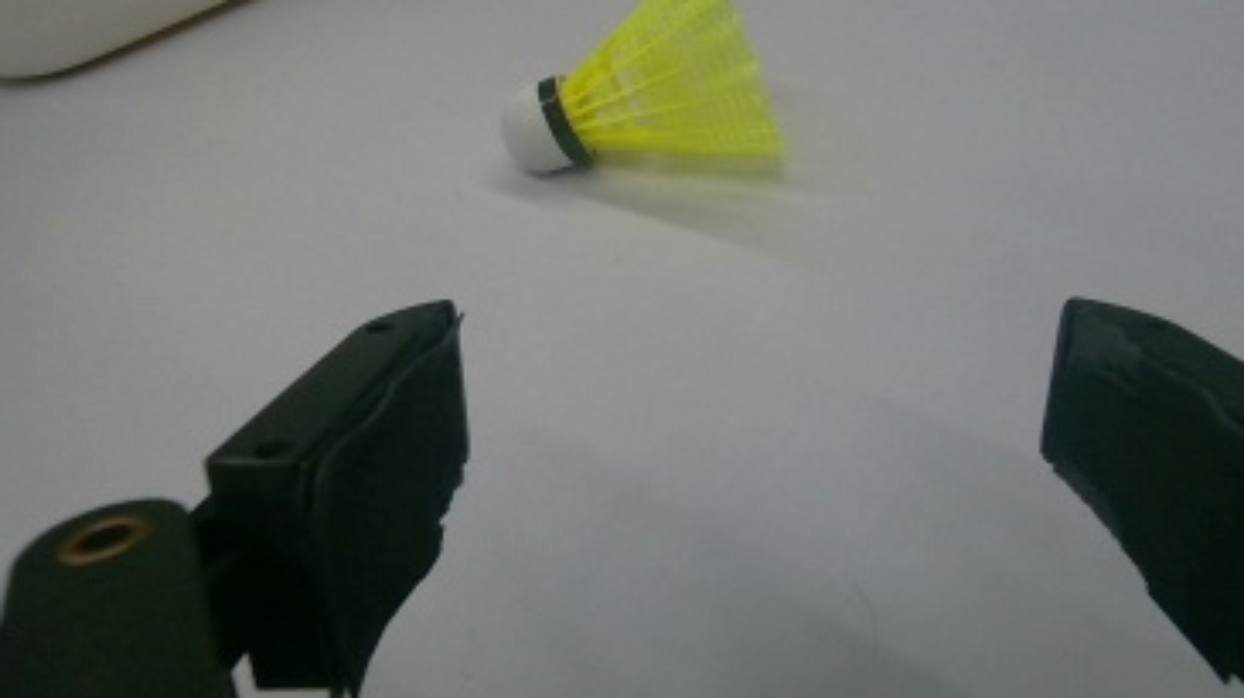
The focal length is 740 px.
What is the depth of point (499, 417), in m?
0.164
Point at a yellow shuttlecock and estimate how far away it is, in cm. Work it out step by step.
Pixel: (662, 93)
Edge pixels: (507, 135), (746, 46)
Size in the image = √((746 − 507)² + (135 − 46)²) = 255 px
True size ≈ 7.5 cm
Depth = focal length × true size ÷ size in the image = 740 × 7.5 ÷ 255 = 21.8 cm
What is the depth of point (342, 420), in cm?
6.8
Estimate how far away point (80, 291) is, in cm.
20.5
